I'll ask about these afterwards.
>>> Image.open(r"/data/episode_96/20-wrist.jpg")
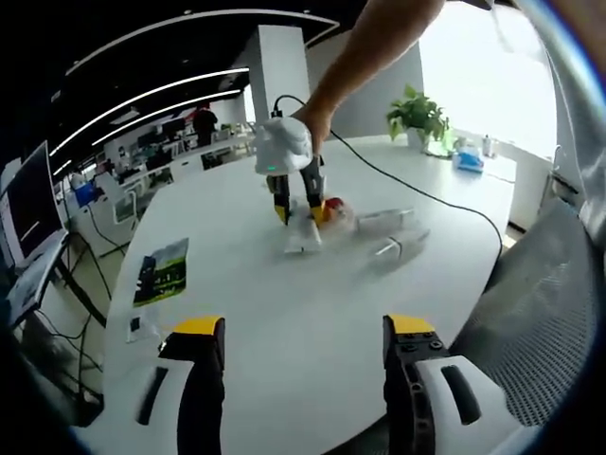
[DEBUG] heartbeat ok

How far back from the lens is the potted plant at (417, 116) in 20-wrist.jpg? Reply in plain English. The potted plant at (417, 116) in 20-wrist.jpg sits about 0.818 metres away.
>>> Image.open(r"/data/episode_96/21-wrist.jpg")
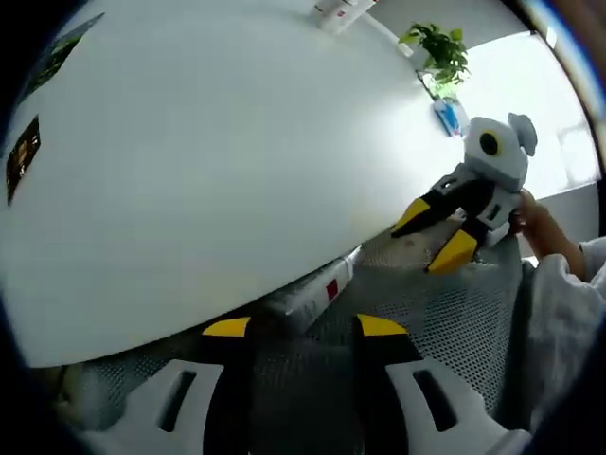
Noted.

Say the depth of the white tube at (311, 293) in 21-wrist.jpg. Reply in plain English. I'd say 0.127 metres.
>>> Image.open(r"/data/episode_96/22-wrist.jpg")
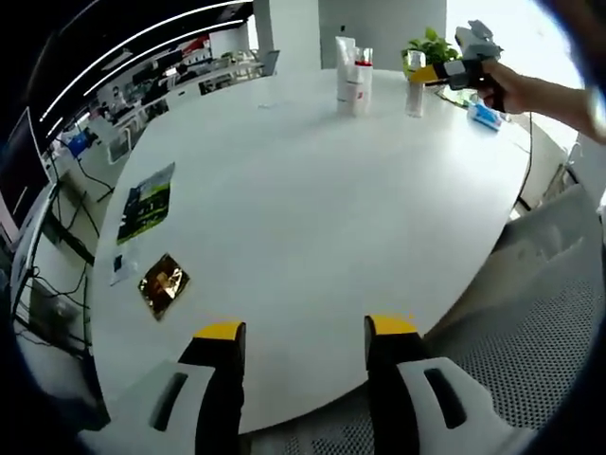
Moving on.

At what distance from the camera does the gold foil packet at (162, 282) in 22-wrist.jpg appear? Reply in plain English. It's 0.171 metres away.
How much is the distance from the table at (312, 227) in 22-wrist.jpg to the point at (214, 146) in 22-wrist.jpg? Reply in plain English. I get 0.277 metres.
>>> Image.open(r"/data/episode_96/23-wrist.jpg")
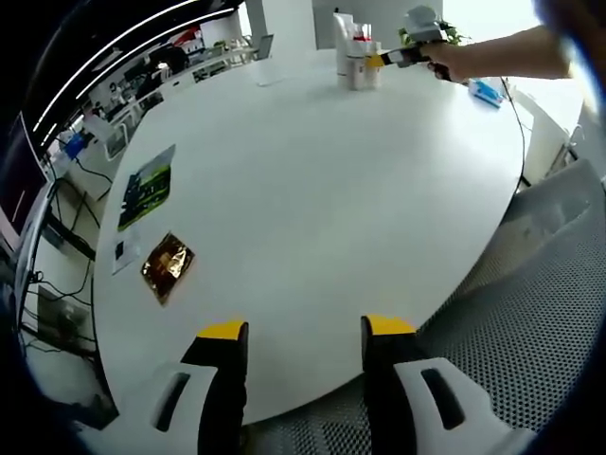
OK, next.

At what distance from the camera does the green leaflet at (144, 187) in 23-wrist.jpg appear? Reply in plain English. The green leaflet at (144, 187) in 23-wrist.jpg sits about 0.243 metres away.
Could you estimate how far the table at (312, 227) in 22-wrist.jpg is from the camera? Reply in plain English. I'd say 0.206 metres.
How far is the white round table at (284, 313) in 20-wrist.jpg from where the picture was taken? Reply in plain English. Looks like 0.213 metres.
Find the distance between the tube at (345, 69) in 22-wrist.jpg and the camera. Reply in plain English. I'd estimate 0.312 metres.
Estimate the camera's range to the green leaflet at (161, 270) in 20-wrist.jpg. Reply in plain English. Roughly 0.288 metres.
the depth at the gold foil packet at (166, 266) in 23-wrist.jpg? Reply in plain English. Approximately 0.165 metres.
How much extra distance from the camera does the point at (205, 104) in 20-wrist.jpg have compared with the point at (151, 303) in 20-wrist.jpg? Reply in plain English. Around 4.314 metres, I think.
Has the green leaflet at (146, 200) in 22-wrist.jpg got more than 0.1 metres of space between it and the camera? yep
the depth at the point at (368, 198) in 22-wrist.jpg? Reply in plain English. 0.229 metres.
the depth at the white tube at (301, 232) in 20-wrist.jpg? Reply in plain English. Roughly 0.340 metres from the viewpoint.
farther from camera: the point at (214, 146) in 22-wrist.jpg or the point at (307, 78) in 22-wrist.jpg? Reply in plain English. The point at (307, 78) in 22-wrist.jpg.
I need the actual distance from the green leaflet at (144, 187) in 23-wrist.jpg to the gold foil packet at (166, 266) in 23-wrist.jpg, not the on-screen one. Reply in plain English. Roughly 0.179 metres.
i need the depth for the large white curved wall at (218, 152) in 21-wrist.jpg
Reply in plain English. Estimated at 0.116 metres.
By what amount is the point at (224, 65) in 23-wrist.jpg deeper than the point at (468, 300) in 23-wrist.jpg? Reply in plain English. By about 2.669 metres.
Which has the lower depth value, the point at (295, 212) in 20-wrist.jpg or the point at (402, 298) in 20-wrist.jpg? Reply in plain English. The closer one is the point at (402, 298) in 20-wrist.jpg.
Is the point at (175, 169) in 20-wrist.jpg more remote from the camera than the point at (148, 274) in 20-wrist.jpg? yep
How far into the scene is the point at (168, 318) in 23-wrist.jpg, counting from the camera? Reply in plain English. The camera is 0.136 metres from the point at (168, 318) in 23-wrist.jpg.
